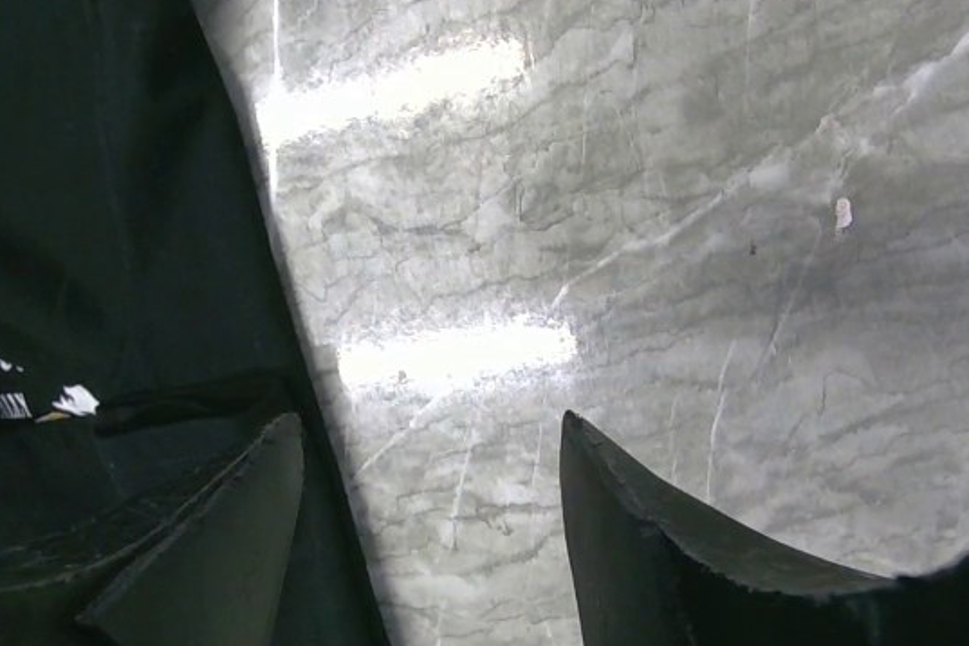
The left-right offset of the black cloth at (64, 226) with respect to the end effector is 0.121 m to the left.
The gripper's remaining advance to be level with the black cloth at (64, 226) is 0.093 m.
